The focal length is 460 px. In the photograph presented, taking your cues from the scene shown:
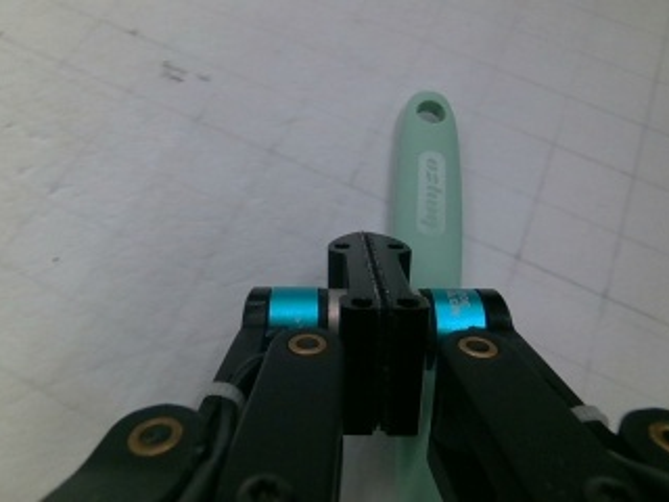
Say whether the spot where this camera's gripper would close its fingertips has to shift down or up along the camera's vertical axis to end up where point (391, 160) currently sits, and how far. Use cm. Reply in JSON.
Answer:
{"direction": "up", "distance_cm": 3.3}

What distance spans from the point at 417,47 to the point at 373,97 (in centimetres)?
2.5

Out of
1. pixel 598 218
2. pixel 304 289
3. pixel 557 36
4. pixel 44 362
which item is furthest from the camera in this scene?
pixel 557 36

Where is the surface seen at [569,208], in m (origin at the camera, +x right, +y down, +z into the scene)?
(0.065, -0.012, 0.127)

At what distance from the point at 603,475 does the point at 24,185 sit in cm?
13.9

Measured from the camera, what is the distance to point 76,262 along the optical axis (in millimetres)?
112

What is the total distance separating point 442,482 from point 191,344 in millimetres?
63

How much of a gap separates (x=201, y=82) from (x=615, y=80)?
5.12 inches

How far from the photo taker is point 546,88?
143 mm

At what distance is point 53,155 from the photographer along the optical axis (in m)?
0.123

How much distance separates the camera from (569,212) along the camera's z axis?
5.00 inches

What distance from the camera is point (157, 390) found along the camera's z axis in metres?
0.102

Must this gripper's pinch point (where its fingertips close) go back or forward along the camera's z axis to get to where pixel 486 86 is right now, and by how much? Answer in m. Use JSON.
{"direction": "forward", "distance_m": 0.028}

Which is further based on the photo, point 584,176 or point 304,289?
point 584,176

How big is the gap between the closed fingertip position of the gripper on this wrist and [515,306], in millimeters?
40

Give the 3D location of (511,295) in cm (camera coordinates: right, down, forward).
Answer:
(4.5, 1.1, 11.7)

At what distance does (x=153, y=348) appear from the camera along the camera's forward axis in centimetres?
10.6

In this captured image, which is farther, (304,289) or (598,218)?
(598,218)

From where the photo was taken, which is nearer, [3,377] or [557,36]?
[3,377]

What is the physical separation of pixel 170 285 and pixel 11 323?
0.125 feet

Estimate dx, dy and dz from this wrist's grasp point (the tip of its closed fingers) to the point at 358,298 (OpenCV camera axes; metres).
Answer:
(-0.002, 0.001, -0.036)

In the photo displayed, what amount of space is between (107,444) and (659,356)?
12.3 centimetres

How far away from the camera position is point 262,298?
8.1 cm

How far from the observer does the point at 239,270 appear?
114mm

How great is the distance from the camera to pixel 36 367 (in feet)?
0.336

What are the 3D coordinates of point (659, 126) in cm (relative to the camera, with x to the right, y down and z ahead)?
(9.9, -3.8, 14.0)

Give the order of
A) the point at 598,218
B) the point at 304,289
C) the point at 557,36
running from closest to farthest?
the point at 304,289 < the point at 598,218 < the point at 557,36
